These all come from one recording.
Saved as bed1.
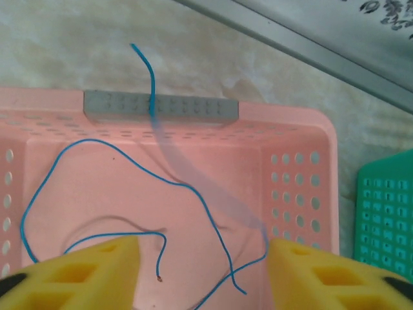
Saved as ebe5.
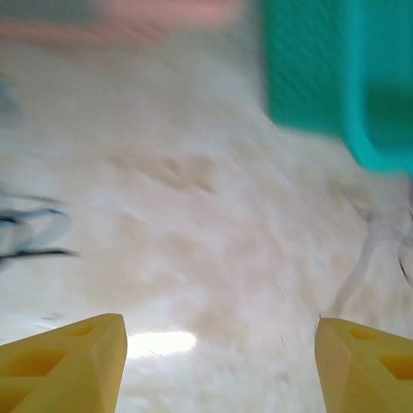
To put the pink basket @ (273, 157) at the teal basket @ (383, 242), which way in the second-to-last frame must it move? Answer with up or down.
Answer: down
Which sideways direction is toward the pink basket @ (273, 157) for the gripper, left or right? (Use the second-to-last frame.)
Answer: right
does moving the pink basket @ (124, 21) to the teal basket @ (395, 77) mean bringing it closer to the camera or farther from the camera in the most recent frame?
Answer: farther
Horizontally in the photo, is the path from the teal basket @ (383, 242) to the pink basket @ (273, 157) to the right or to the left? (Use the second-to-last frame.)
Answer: left
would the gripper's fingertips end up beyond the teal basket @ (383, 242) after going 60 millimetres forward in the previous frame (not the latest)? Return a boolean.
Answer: false
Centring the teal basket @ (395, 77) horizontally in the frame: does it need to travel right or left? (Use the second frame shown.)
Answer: left
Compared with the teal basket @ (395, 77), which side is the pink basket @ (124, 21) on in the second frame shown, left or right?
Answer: left
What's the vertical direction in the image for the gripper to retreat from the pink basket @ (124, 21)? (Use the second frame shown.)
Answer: down
